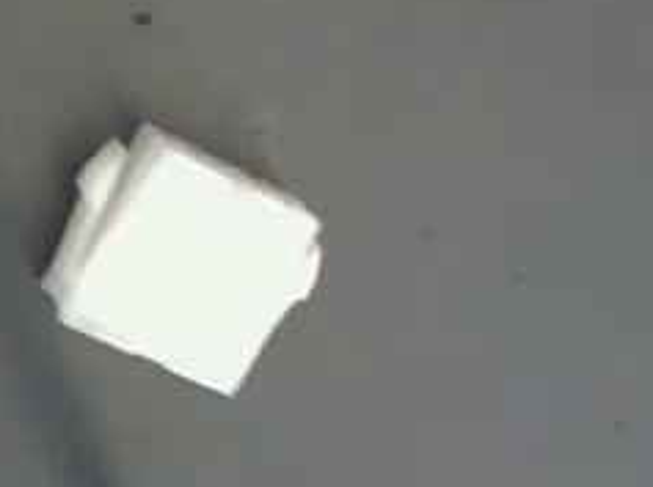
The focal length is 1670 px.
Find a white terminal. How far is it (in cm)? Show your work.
Pixel: (185, 257)
Edges: (72, 207), (284, 313)
Size in pixels = √((284 - 72)² + (313 - 207)²) = 237 px
True size ≈ 2.9 cm
Depth = focal length · true size / size in pixels = 1670 · 2.9 / 237 = 20.4 cm
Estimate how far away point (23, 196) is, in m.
0.20
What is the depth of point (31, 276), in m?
0.20
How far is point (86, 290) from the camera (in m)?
0.19
